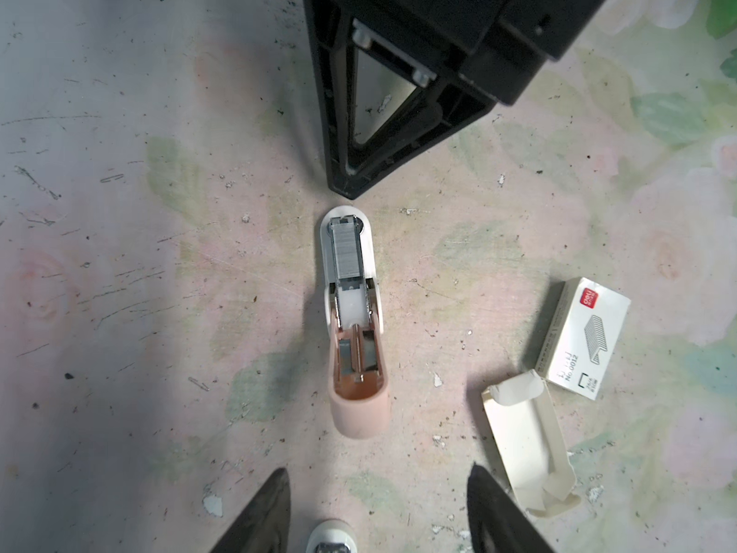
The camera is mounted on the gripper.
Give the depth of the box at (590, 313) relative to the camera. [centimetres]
16.3 cm.
